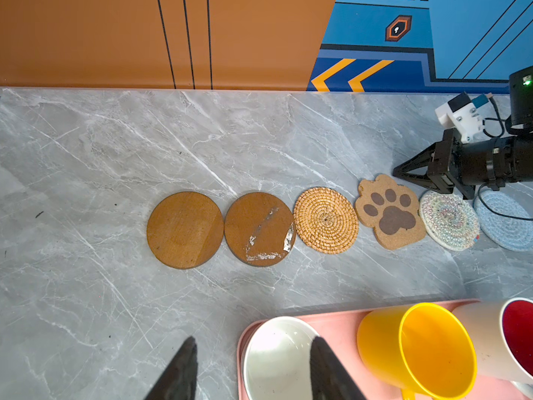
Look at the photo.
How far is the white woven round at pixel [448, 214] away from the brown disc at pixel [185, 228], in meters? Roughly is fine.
It's about 0.44 m.
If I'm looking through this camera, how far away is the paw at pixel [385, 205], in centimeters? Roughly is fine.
It's about 43 cm away.
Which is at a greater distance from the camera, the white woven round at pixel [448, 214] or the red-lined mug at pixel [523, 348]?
The white woven round is the farther one.
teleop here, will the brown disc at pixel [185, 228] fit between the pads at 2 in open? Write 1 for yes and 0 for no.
0
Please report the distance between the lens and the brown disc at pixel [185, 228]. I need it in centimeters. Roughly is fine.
Its depth is about 37 cm.
